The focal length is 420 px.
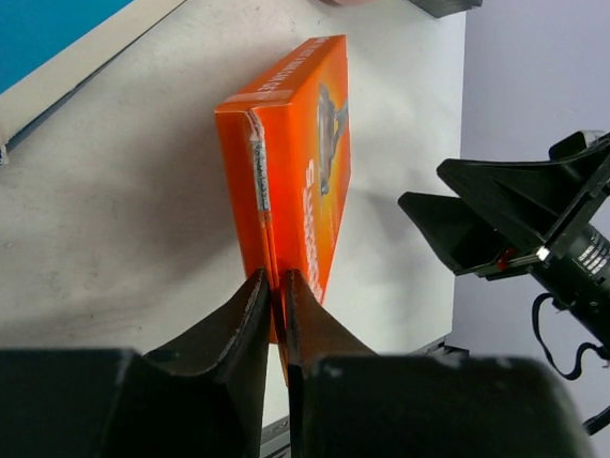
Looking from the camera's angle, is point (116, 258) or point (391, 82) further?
point (391, 82)

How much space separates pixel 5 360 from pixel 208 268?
0.202 meters

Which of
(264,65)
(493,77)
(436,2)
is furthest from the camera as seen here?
(493,77)

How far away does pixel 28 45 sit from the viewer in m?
0.125

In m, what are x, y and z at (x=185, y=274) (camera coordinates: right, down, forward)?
(-0.063, 0.024, 0.220)

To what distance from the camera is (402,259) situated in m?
0.462

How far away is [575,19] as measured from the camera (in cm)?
61.2

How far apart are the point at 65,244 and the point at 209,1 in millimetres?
150

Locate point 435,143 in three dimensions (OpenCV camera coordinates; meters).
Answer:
(0.165, -0.108, 0.537)

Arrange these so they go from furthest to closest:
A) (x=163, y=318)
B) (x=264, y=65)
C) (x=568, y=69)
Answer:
(x=568, y=69) > (x=264, y=65) > (x=163, y=318)

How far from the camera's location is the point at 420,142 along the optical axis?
49.4 centimetres

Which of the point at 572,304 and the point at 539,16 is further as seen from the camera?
the point at 539,16

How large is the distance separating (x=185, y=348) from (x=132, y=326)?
0.441 ft

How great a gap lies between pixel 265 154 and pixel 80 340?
121 mm

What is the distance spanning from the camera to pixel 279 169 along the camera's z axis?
12.8 cm

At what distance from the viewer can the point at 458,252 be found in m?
0.353

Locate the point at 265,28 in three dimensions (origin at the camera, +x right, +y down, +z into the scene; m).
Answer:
(-0.025, -0.128, 0.266)

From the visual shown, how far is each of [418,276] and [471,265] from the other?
159 millimetres

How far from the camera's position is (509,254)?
1.028 ft

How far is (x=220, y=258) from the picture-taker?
241 mm

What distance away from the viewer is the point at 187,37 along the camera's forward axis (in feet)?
0.707

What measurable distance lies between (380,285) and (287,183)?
12.04 inches
